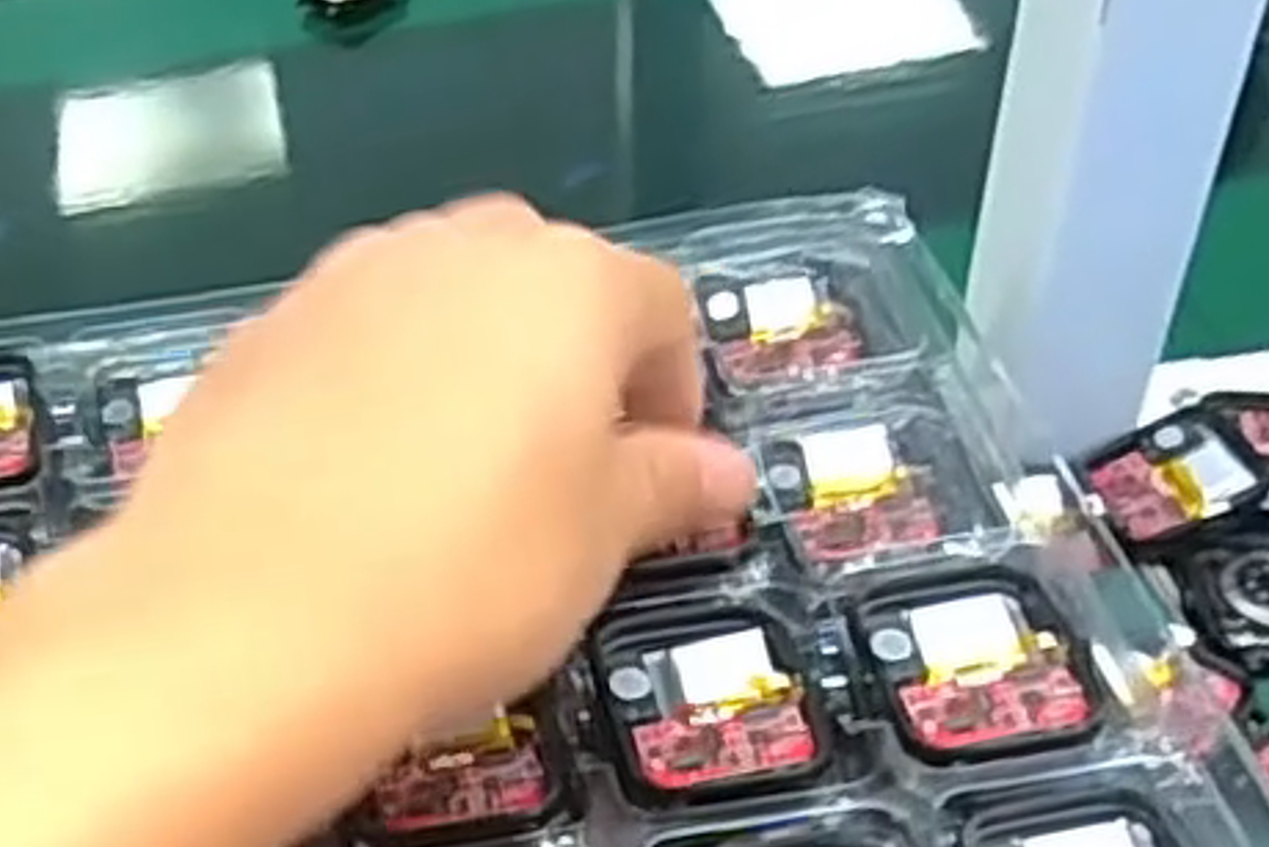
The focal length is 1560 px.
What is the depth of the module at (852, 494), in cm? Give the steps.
Opposite edges: (772, 517), (934, 478)
True size ≈ 3.5 cm
Apparent size = sqrt((934 - 772)^2 + (517 - 478)^2) = 167 px
Depth = focal length * true size / apparent size = 1560 * 3.5 / 167 = 32.7 cm
